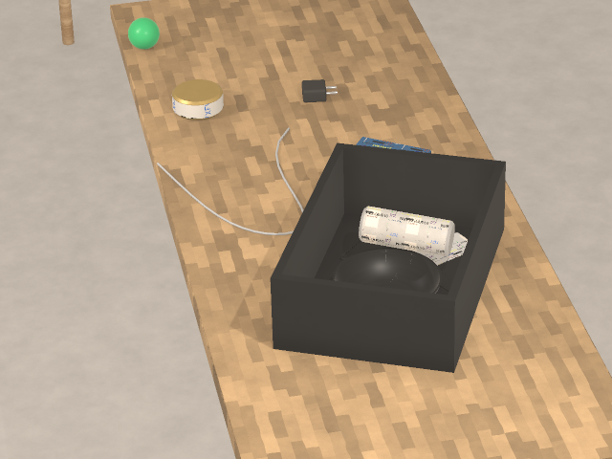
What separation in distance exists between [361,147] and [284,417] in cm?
53.8

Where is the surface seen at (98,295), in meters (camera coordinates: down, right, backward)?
(0.128, -0.407, -4.391)

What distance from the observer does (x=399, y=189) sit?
341.3cm

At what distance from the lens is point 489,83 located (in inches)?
199.76

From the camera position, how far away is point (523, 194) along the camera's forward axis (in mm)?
4667

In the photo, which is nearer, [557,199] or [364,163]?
[364,163]

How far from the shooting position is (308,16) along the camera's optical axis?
158.79 inches

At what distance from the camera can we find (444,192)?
3395mm

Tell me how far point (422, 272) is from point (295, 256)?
0.675ft

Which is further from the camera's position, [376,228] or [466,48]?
[466,48]

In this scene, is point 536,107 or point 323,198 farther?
point 536,107

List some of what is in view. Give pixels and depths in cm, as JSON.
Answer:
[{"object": "ball", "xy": [143, 33], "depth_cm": 390.7}, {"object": "plug", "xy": [316, 91], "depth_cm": 375.2}]

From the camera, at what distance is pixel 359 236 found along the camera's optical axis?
329.1 centimetres

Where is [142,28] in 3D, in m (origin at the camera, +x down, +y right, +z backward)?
(-0.350, -0.284, -3.907)

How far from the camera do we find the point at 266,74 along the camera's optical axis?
12.647 feet

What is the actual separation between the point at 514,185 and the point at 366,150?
1.351 m

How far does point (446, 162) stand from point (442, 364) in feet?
1.274

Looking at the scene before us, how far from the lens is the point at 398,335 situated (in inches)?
121.98
